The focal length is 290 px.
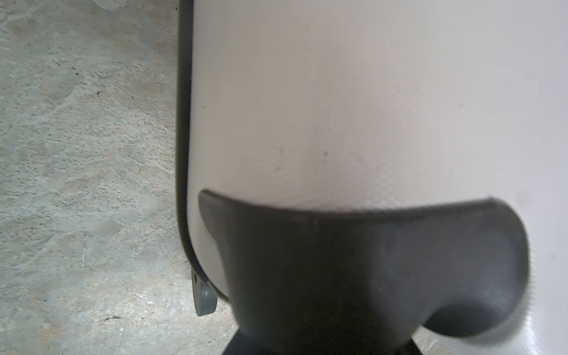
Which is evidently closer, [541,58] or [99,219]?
[541,58]

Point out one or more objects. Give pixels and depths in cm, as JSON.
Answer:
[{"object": "luggage", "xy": [409, 43], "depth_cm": 5.3}]

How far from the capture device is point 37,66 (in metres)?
0.21

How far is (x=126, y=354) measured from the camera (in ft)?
0.84

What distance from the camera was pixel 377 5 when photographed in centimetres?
5.2

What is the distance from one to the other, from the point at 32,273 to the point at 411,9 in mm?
275

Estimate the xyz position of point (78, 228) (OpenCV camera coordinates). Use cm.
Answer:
(-14.5, 3.3, 23.0)

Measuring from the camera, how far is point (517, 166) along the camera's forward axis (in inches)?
2.35

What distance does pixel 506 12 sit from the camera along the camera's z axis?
5.7 centimetres

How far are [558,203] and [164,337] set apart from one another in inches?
11.27

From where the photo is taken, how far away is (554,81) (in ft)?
0.20

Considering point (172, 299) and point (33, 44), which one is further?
point (172, 299)

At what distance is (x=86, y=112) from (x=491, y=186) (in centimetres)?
25.0

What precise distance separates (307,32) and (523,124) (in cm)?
5.2

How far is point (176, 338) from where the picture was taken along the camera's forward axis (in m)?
0.27

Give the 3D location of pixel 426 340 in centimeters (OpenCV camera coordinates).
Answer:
(20.9, 21.9, 40.9)

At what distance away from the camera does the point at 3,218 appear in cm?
21.4

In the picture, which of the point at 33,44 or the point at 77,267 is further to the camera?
the point at 77,267
